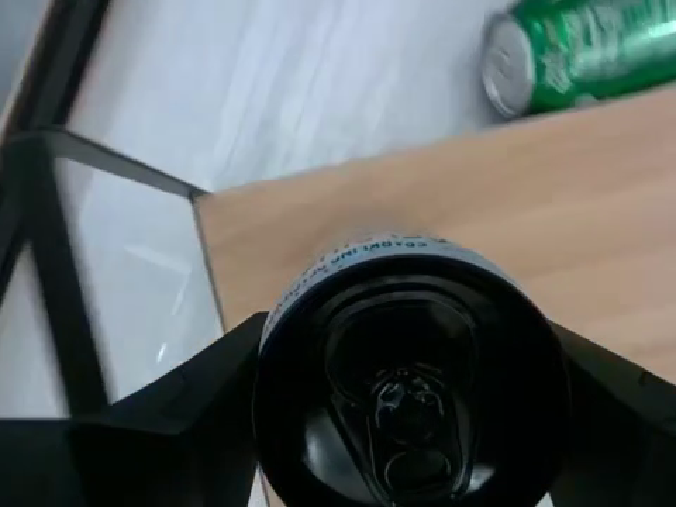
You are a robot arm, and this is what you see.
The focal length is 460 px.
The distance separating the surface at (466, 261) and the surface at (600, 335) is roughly 20.5 centimetres.
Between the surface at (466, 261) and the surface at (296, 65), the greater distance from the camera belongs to the surface at (296, 65).
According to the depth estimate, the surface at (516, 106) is 24.3 centimetres from the camera.
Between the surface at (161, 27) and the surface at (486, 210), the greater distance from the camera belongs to the surface at (161, 27).
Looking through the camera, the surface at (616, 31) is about 21.6 centimetres away.
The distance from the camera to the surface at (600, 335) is 23.7 centimetres.
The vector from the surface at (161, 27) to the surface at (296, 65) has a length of 8.4 centimetres.
